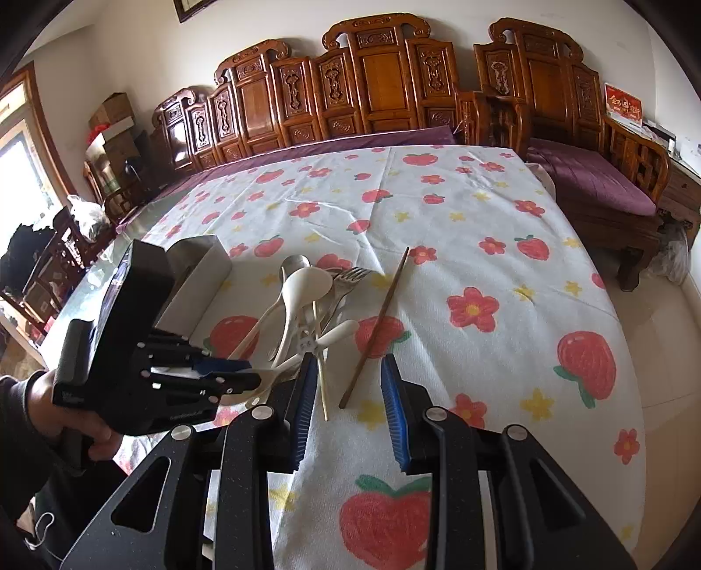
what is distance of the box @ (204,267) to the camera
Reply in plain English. About 0.323 m.
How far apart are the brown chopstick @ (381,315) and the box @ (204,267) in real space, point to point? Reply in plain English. It's about 0.240 m.
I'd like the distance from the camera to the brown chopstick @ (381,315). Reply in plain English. Maybe 0.267 m.
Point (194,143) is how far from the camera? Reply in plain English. That's 1.360 m.
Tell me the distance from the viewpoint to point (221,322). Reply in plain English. Roughly 0.309 m from the viewpoint.
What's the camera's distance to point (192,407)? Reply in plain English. Depth: 0.142 m.
